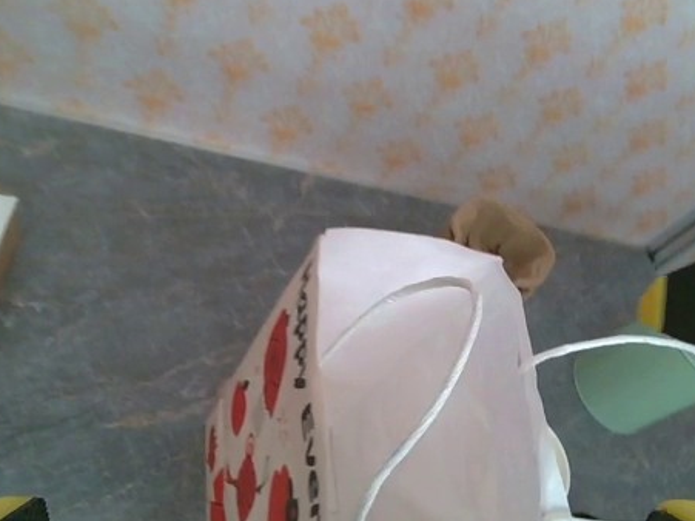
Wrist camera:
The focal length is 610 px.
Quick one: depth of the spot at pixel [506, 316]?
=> The distance between the lens and the spot at pixel [506, 316] is 32.1cm.
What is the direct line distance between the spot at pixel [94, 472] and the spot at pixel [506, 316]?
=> Measured point to point, the spot at pixel [94, 472] and the spot at pixel [506, 316] are 31.6cm apart.
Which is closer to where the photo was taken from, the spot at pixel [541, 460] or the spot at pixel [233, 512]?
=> Between the spot at pixel [541, 460] and the spot at pixel [233, 512], the one that comes first in depth is the spot at pixel [541, 460].
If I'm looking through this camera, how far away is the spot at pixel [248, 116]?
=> The estimated depth of the spot at pixel [248, 116] from the camera is 66.7cm.
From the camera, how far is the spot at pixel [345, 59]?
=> The spot at pixel [345, 59] sits 62.5cm from the camera.
